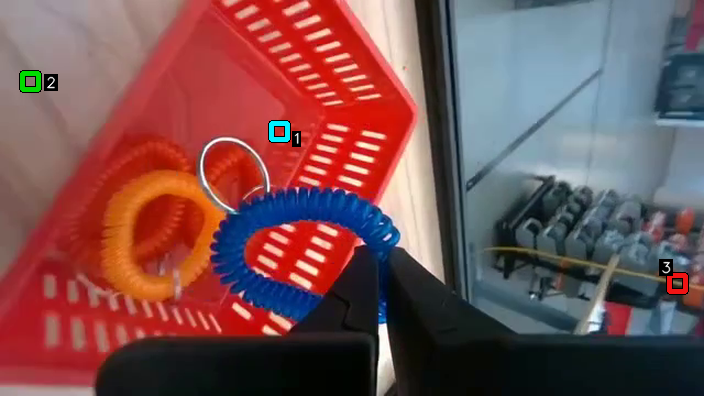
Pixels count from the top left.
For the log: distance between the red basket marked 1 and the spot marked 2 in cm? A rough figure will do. My estimate is 10 cm.
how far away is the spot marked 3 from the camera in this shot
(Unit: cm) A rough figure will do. 182 cm, roughly.
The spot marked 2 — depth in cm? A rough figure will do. Maybe 12 cm.
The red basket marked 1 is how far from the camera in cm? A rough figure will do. About 19 cm from the camera.
